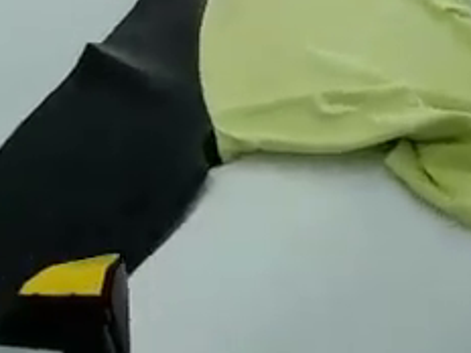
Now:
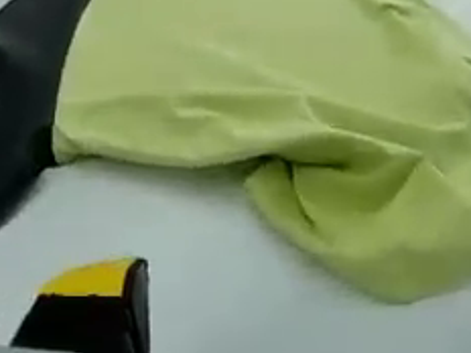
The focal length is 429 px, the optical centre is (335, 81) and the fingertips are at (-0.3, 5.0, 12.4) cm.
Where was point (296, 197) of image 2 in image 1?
[422, 166]
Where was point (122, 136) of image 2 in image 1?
[287, 133]
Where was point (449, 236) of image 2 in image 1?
out of view
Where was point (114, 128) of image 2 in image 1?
[278, 127]
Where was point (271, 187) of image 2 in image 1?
[405, 161]
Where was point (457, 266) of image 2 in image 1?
out of view
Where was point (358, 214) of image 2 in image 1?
[469, 173]
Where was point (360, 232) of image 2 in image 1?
out of view
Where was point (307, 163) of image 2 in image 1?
[427, 140]
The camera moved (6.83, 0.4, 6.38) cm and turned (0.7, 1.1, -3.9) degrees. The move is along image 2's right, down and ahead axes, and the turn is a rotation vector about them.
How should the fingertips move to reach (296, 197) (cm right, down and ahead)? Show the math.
Same point in image 1: (422, 166)
Lens distortion: small
Corrected for the turn = (422, 166) rotated by (-0.7, -1.1, 3.9) degrees = (408, 177)
Parallax in x = 408 - 296 = 112 px
Pixels from centre = 408 - 335 = 73 px
Depth = (focal length × move right - pixels from centre × move ahead) / parallax = (429 × 6.83 - 73 × 6.38) / 112 = (2930.07 - 465.74) / 112 = 2464.33 / 112 = 22.0 cm
Right of the camera ≈ -2.1 cm
Down from the camera ≈ 6.1 cm
From the fingertips = (right, down, depth) - fingertips = (-2.1, 6.1, 22.0) - (-0.3, 5.0, 12.4) = (-1.8, 1.1, 9.6) cm
Would the fingertips close on that exact spot? no
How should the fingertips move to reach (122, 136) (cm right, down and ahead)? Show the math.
Same point in image 1: (287, 133)
Lens distortion: too large to triangulate
Depth ≈ 19.7 cm
Right of the camera ≈ -10.8 cm
Down from the camera ≈ 2.8 cm
From the fingertips = (right, down, depth) - fingertips = (-10.8, 2.8, 19.7) - (-0.3, 5.0, 12.4) = (-10.5, -2.2, 7.3) cm
Would the fingertips close on that exact spot? no
